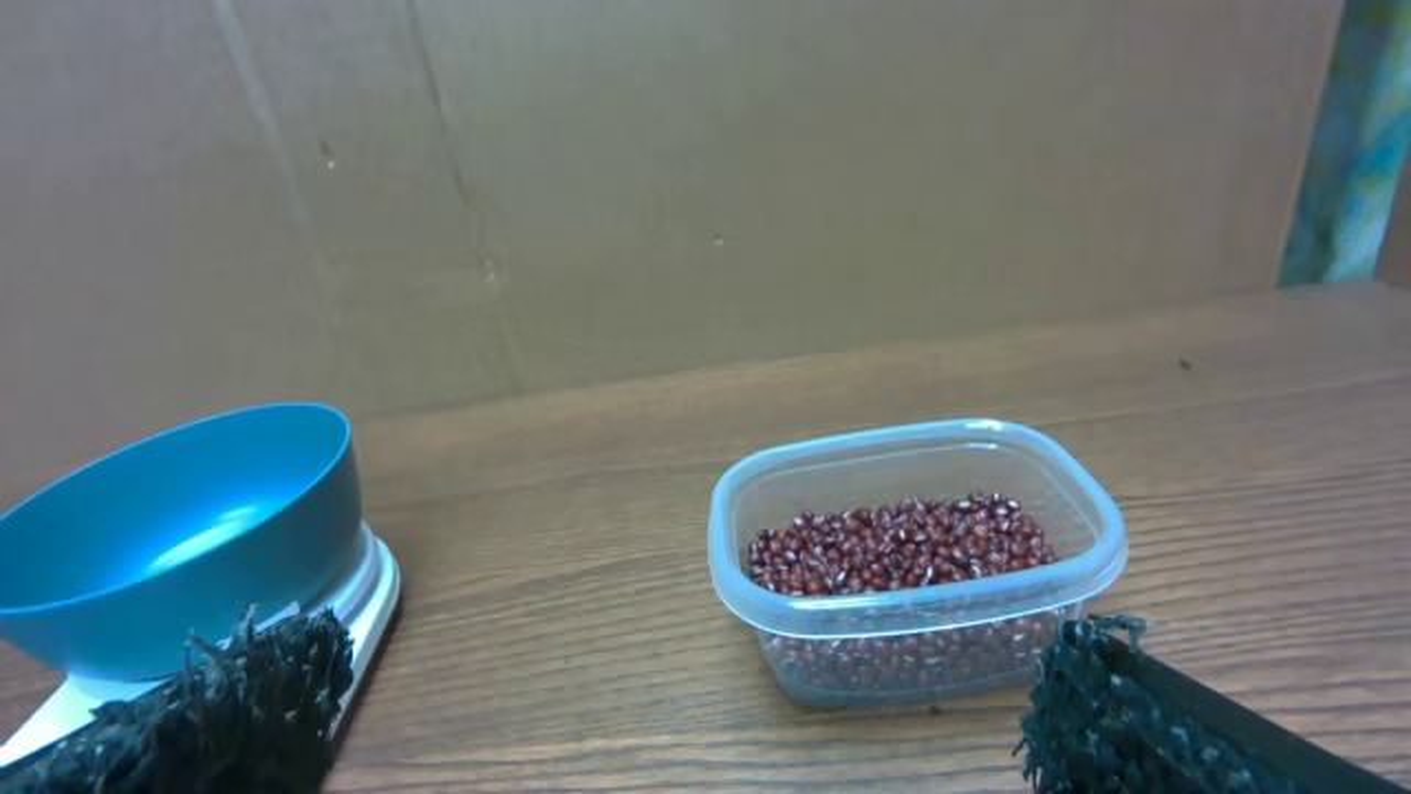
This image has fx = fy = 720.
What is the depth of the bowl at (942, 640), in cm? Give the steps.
Actual size ≈ 15.0 cm
Edge pixels: (719, 593), (1122, 531)
Size in pixels = √((1122 - 719)² + (593 - 531)²) = 408 px
Depth = focal length × actual size / size in pixels = 720 × 15.0 / 408 = 26.5 cm
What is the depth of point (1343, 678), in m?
0.276
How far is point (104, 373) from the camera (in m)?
0.642
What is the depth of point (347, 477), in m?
0.359
